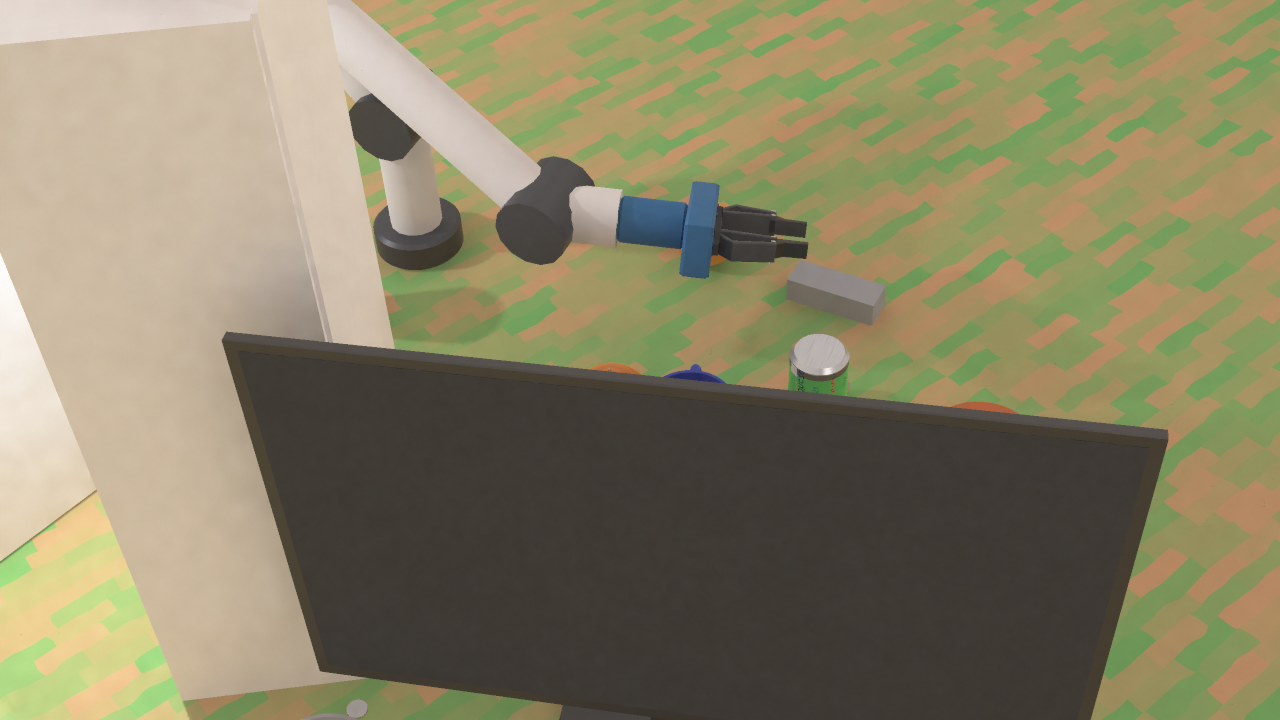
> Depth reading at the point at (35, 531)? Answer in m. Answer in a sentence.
Along the camera's viewing axis, the point at (35, 531) is 1.48 meters out.
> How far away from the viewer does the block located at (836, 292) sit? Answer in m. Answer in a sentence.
Along the camera's viewing axis, the block located at (836, 292) is 1.64 meters out.
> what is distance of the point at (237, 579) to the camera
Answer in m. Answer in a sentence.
The z-distance from the camera to the point at (237, 579) is 1.25 meters.
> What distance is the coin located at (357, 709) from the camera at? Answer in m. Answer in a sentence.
The coin located at (357, 709) lies at roughly 1.33 meters from the camera.
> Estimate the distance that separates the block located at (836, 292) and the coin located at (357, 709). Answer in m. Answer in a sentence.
The 3D distance between the block located at (836, 292) and the coin located at (357, 709) comes to 0.64 meters.
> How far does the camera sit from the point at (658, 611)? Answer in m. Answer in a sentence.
The z-distance from the camera to the point at (658, 611) is 1.12 meters.
